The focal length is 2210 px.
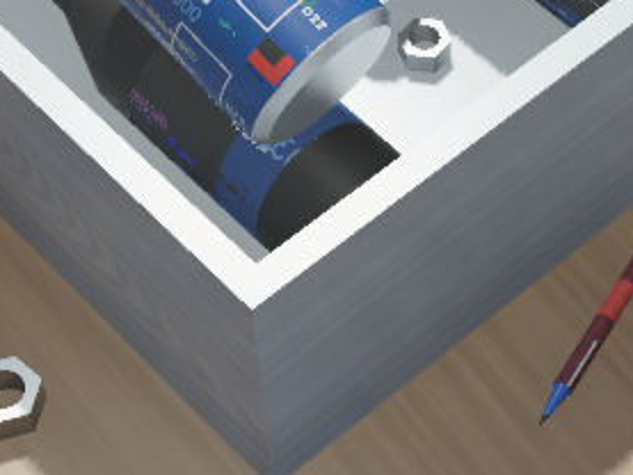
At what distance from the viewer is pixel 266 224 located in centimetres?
81.1

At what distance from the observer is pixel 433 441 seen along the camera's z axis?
804mm

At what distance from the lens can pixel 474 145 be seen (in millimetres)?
732

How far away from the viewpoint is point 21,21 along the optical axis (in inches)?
36.29

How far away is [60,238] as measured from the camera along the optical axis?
0.82 metres

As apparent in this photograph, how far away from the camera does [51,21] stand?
92.1 centimetres

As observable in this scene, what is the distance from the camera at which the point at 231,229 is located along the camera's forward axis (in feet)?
2.81

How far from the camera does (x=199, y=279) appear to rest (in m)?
0.72

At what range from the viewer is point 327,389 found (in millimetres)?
774
